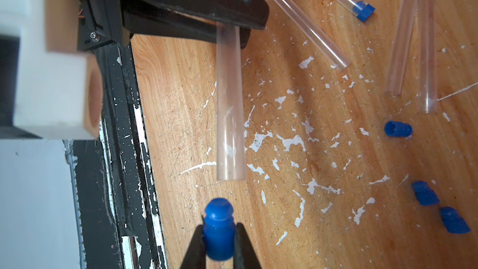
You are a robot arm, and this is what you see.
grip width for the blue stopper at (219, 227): 14mm
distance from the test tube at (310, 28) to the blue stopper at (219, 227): 254mm
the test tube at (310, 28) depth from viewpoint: 249mm
